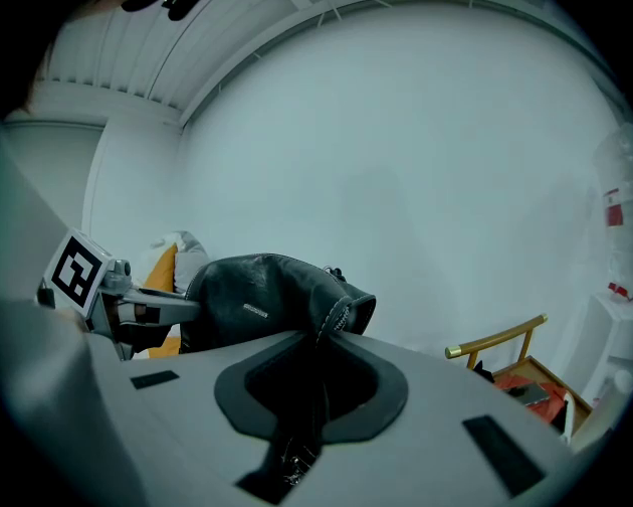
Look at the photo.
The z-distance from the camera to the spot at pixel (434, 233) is 0.370 metres.
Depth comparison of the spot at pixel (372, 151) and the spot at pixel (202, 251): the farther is the spot at pixel (202, 251).
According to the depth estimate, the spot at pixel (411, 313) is 0.408 metres from the camera.
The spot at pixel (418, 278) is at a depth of 0.397 metres.
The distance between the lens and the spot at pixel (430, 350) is 0.376 metres.
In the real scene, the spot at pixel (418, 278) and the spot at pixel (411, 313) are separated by 0.114 metres, point to point.
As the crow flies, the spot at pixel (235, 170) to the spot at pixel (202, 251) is 0.482 metres.
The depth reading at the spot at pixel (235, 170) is 0.734 metres.
